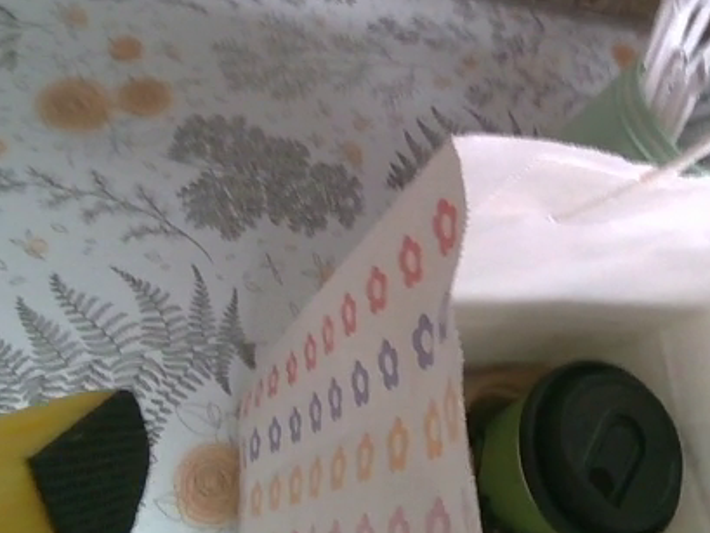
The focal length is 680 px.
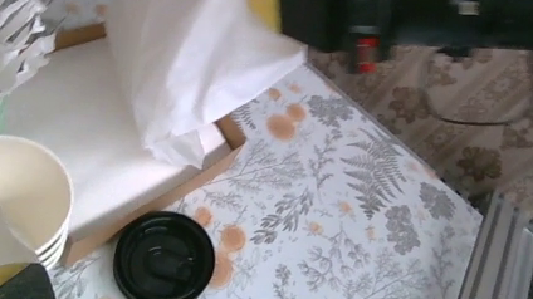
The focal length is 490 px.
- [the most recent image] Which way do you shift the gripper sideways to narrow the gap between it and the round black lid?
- Left.
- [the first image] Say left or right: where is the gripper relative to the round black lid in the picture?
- Left.
